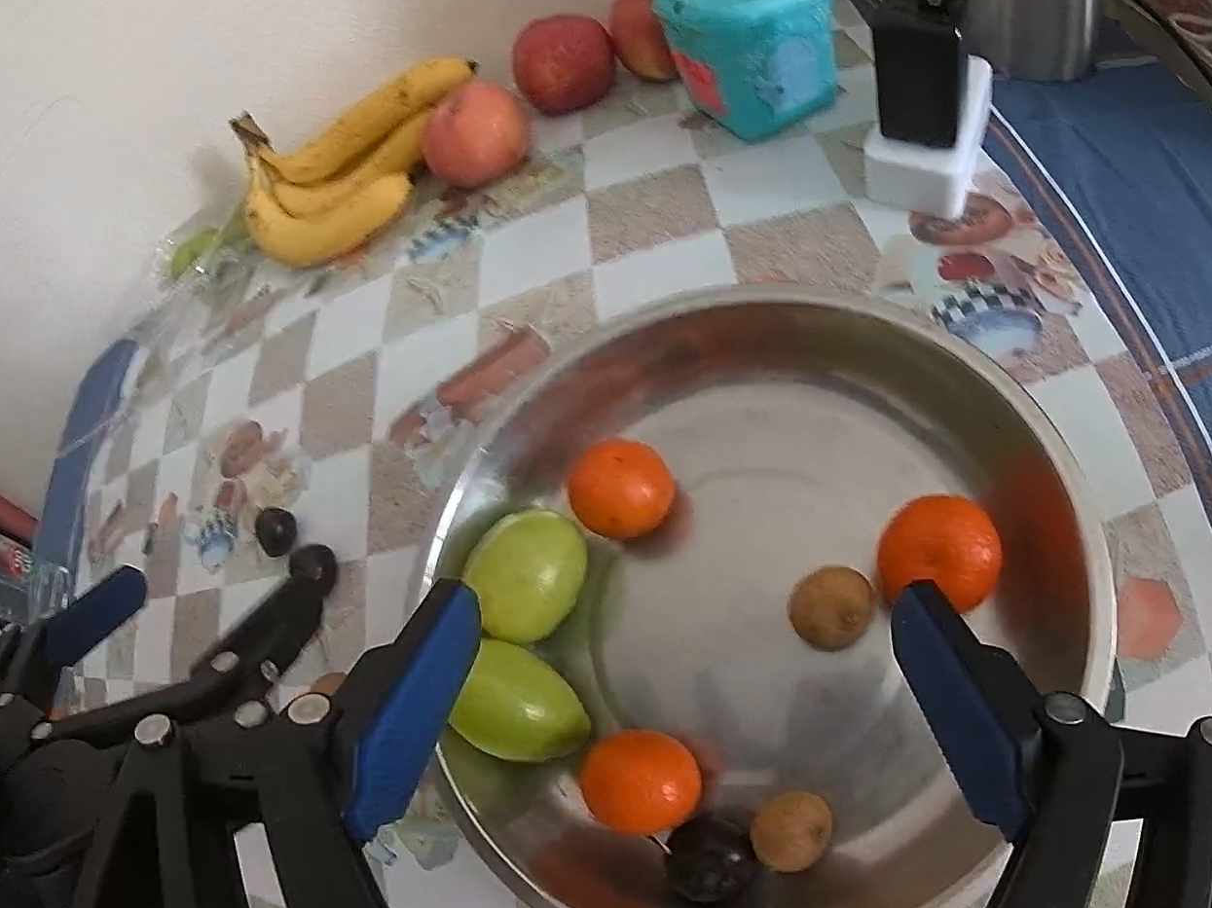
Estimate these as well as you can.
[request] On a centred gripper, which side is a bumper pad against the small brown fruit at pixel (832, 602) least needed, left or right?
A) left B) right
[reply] A
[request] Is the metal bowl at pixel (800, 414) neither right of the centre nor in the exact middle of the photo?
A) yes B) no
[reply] B
